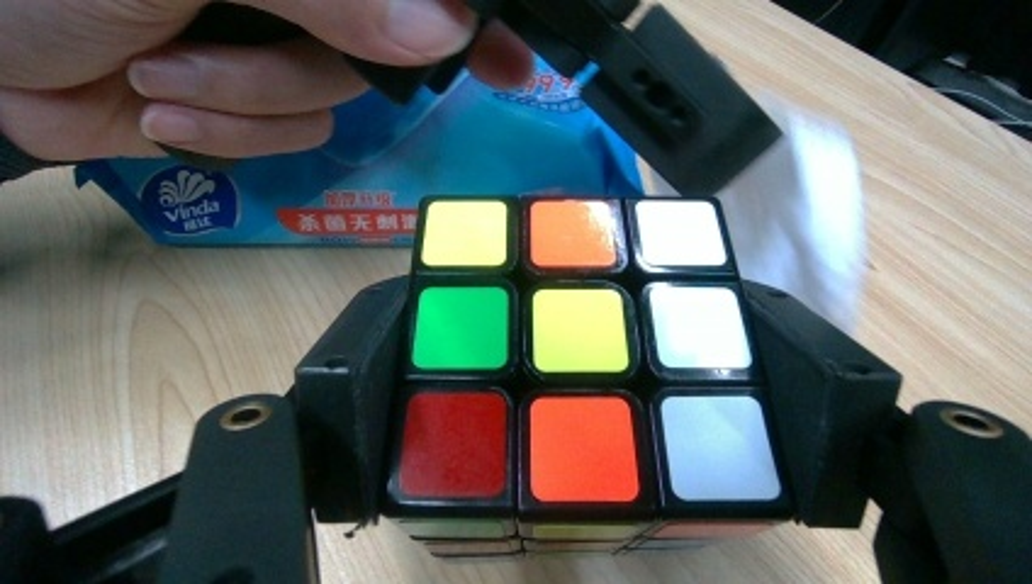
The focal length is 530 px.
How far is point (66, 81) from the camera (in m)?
0.118
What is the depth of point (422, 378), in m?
0.075
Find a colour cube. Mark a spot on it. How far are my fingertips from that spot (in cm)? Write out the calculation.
Where the fingertips would meet: at (557, 322), depth ≈ 11.2 cm
Colour cube: at (582, 444), depth ≈ 6.8 cm
Ahead = object depth - fingertip depth = 6.8 - 11.2 = -4.4 cm
Right of the fingertips ≈ 0.0 cm
Down from the fingertips ≈ 1.3 cm
Distance = √(ahead² + right² + down²) = √((-4.4)² + 0.0² + 1.3²) = 4.6 cm
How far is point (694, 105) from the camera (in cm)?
10.6
